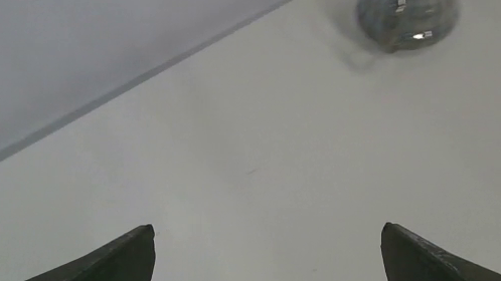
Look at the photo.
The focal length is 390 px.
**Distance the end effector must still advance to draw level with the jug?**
12.1 inches along the approach axis.

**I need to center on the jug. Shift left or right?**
For the jug, it's right.

